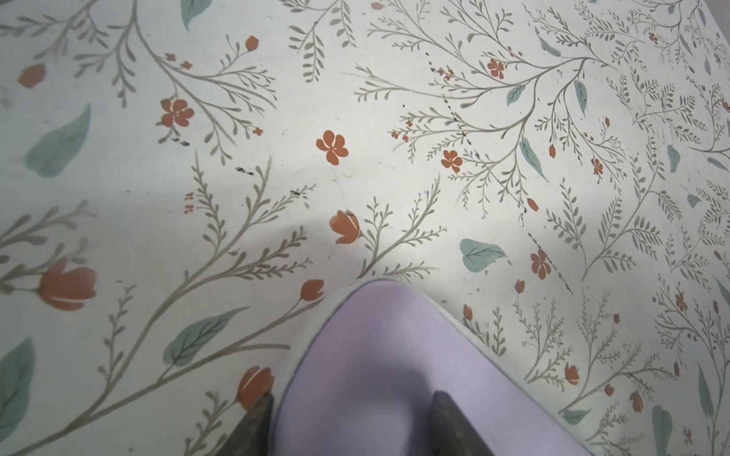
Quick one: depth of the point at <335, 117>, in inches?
approx. 6.1 in
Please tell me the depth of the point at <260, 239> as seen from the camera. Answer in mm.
approx. 126 mm
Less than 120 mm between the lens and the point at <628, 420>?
no
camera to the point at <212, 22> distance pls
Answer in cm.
approx. 14.5 cm
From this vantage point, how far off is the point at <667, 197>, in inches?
approx. 10.1 in
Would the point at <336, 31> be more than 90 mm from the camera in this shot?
yes
